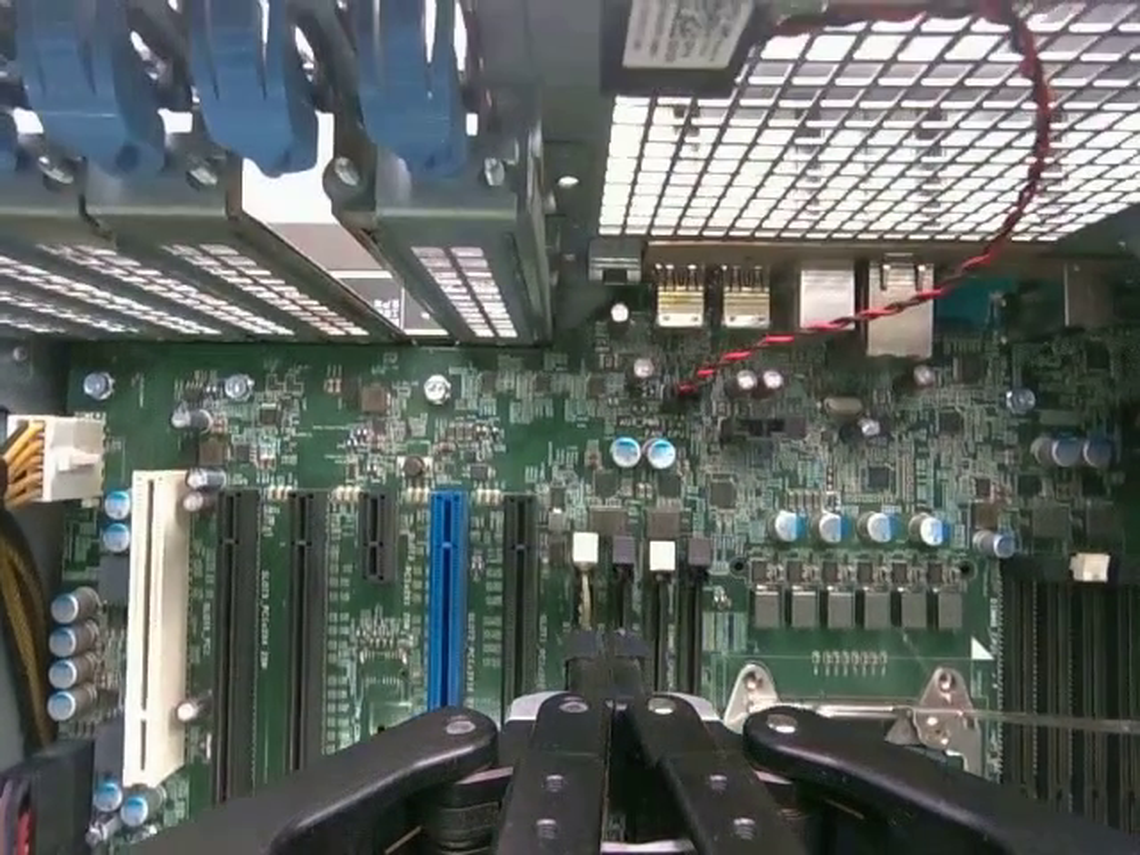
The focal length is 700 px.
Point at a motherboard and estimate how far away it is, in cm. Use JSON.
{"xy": [410, 515], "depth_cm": 20.4}
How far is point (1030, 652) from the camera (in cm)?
19.9
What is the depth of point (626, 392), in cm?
20.5
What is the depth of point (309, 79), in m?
0.090
